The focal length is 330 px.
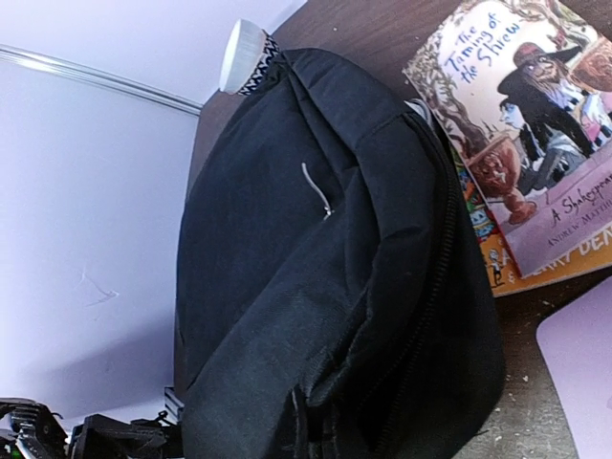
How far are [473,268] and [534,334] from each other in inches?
3.72

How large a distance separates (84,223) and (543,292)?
780 millimetres

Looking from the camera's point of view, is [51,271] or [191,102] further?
[191,102]

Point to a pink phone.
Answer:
[585,356]

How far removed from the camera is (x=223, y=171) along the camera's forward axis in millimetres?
329

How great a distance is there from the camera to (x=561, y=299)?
0.153m

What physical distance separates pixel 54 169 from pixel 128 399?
1.785 ft

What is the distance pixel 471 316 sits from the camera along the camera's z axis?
0.117 m

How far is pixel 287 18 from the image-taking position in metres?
0.513

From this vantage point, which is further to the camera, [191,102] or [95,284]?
[191,102]

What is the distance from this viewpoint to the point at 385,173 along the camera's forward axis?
13.9 centimetres

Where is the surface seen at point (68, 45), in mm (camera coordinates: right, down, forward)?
(-562, -422, 521)

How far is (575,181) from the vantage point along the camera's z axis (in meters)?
0.133

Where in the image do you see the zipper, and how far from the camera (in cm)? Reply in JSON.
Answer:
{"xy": [435, 277], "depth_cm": 12.0}

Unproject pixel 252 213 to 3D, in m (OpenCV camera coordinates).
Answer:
(-0.047, -0.011, 0.264)

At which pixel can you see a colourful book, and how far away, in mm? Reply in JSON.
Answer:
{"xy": [535, 143], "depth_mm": 155}

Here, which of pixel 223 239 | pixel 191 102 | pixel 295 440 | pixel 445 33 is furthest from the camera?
pixel 191 102

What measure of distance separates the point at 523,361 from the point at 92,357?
750mm

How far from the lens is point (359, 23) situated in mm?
350

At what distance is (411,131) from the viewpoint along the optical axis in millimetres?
149
